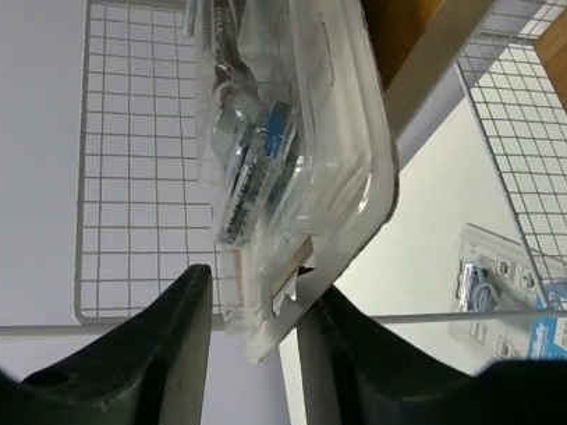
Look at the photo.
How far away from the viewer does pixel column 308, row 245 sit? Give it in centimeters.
I'd say 9.9 centimeters.
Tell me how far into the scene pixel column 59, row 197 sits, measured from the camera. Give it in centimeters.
24.5 centimeters or so.
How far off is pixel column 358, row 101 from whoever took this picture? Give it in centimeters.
It's 8.2 centimeters away.
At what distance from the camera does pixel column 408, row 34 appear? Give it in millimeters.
Maybe 94 millimeters.
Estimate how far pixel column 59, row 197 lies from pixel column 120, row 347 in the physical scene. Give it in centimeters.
I'd say 17.8 centimeters.
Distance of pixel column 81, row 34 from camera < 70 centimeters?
yes
